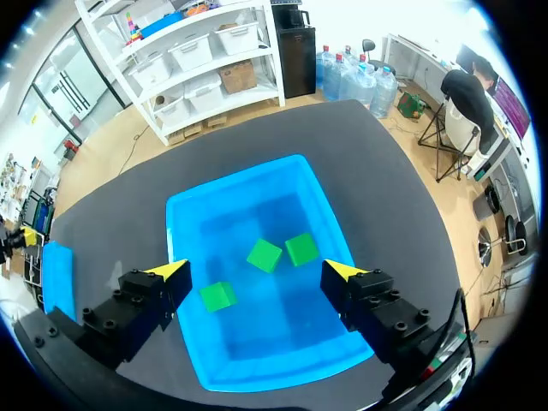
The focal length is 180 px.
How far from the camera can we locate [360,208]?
229 mm

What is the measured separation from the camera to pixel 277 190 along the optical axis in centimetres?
23.1

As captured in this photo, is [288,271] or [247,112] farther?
[247,112]

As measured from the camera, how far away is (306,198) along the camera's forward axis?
21.5 centimetres

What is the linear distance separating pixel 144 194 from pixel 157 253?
13.0 centimetres

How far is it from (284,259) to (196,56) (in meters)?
1.325

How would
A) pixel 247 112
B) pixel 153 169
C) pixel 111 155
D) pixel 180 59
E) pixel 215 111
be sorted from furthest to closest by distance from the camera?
pixel 111 155 → pixel 247 112 → pixel 215 111 → pixel 180 59 → pixel 153 169

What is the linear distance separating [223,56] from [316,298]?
4.717ft

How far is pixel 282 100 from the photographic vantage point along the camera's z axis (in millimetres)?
1380

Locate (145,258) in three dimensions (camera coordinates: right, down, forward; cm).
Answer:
(-19.9, 9.7, 24.6)

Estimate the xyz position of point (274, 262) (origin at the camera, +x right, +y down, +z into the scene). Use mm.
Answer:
(11, 66, 185)

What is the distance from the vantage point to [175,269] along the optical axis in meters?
0.090

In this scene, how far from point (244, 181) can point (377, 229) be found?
0.614 feet

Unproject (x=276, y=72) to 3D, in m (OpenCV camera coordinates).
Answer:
(0.102, -0.987, 1.140)

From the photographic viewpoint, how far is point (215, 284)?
0.181 meters

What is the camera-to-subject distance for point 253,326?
18.1 cm

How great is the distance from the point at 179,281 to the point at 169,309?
2.1 centimetres

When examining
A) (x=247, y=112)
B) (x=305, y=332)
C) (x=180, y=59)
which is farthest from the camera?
(x=247, y=112)

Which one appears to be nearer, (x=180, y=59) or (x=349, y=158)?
(x=349, y=158)

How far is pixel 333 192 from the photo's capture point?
24.7 cm

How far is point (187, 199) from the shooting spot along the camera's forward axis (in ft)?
0.636

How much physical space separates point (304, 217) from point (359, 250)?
0.087 meters
